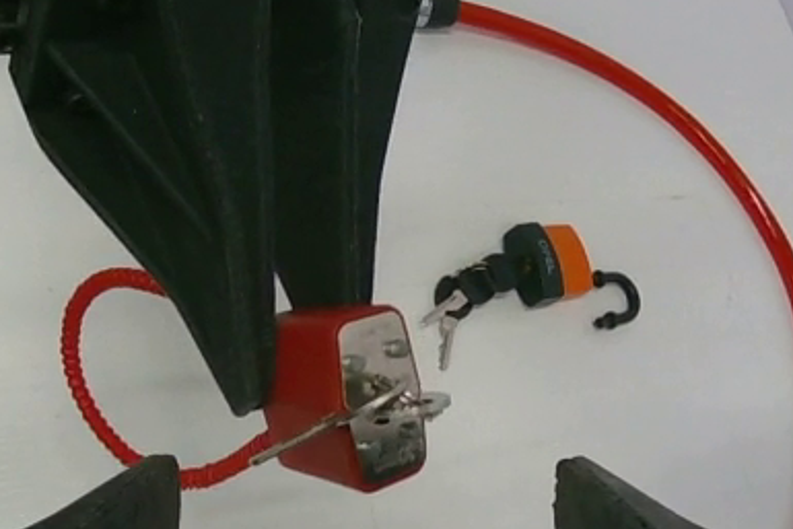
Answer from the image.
the lock @ <351, 410> offset from the jaw tips along pointing direction: 5 millimeters
